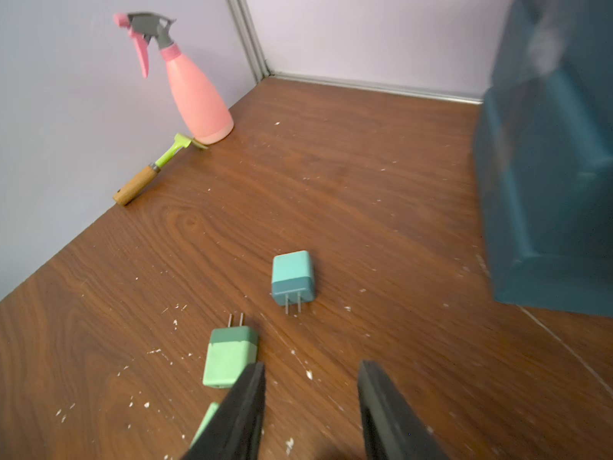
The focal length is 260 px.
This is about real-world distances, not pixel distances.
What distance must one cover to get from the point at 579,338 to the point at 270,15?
66.5 centimetres

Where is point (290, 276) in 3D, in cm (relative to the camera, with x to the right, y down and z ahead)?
(-1.6, 4.4, 26.0)

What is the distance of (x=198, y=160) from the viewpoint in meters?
0.49

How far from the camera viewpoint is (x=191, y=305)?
0.993 ft

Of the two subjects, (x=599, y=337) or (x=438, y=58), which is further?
(x=438, y=58)

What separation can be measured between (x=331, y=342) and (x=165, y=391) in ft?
0.57

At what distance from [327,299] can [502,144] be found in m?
0.20

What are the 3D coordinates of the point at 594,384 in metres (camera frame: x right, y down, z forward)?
(0.201, 0.101, 0.186)

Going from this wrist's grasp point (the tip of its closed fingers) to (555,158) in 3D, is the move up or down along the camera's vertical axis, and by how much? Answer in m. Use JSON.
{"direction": "up", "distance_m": 0.088}

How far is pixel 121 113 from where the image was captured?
0.46 metres

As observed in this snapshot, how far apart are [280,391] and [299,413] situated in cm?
2.3

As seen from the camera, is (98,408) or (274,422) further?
(98,408)

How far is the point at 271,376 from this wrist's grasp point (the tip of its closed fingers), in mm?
163

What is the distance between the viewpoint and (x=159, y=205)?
1.428 feet

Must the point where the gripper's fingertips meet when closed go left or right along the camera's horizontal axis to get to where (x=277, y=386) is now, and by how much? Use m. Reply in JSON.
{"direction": "left", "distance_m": 0.023}

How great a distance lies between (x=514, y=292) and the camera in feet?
0.70

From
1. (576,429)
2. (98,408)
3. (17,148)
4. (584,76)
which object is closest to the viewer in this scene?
(584,76)

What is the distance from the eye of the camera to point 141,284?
1.122 feet

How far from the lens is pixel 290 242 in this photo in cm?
32.2

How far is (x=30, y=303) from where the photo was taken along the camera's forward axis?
37.3cm

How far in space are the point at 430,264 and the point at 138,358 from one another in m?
0.33

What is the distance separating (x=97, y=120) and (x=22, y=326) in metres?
0.32

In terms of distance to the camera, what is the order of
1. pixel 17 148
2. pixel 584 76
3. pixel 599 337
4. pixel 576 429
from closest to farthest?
1. pixel 584 76
2. pixel 576 429
3. pixel 599 337
4. pixel 17 148

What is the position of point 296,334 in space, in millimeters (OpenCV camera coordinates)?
(-10, 96, 254)

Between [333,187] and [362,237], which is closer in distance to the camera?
[362,237]

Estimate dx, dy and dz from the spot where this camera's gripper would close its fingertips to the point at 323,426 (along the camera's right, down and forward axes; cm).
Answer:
(1.6, 9.6, 11.2)

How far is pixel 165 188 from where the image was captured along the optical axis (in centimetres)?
45.9
